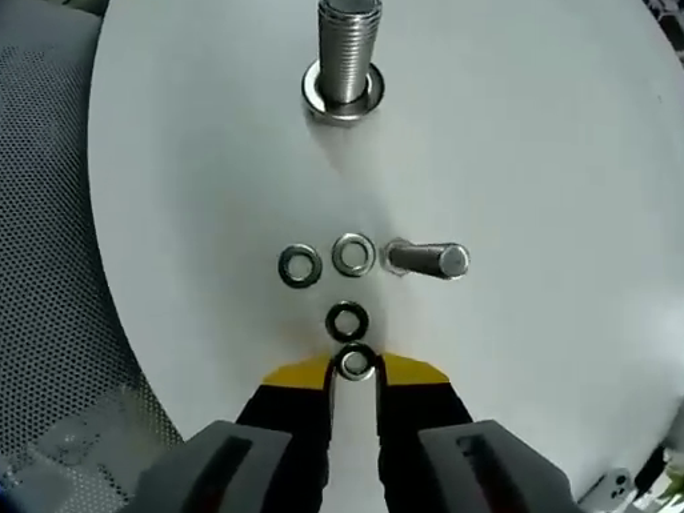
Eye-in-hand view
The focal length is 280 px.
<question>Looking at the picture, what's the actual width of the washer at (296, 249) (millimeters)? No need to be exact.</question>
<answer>Approx. 20 mm</answer>
